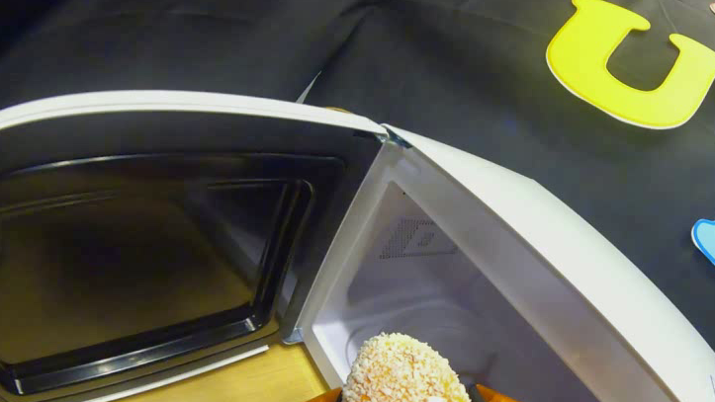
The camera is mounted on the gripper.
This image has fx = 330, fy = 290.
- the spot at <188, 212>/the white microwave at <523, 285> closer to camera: the white microwave at <523, 285>
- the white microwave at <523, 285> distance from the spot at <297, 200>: 138 mm
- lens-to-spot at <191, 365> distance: 208 mm
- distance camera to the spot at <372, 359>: 113 mm
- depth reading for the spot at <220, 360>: 233 mm
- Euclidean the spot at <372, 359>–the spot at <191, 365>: 194 mm
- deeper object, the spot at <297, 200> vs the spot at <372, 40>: the spot at <372, 40>
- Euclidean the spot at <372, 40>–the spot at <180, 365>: 842 mm
